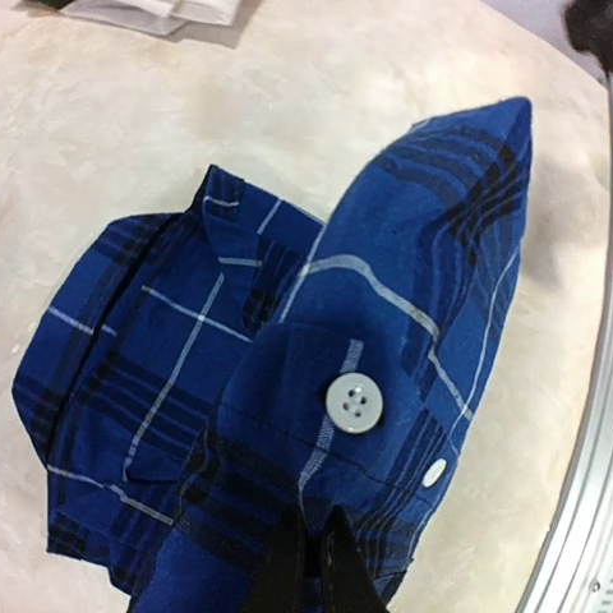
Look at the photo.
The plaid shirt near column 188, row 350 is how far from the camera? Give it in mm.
243 millimeters.
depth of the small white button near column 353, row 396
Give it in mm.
88 millimeters.
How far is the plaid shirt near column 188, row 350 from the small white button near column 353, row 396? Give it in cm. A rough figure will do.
17 centimeters.
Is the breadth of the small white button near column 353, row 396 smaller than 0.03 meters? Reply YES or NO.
YES.
